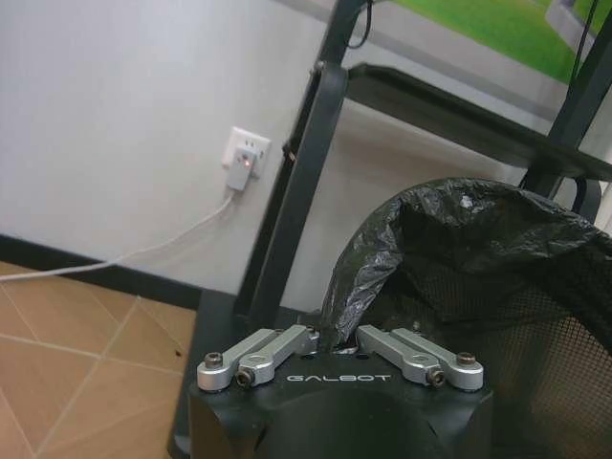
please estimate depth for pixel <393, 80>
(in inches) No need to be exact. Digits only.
20
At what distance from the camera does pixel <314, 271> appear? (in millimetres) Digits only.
903
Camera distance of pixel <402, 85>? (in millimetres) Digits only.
514
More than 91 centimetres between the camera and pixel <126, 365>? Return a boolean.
False
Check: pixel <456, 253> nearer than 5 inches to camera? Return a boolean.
False
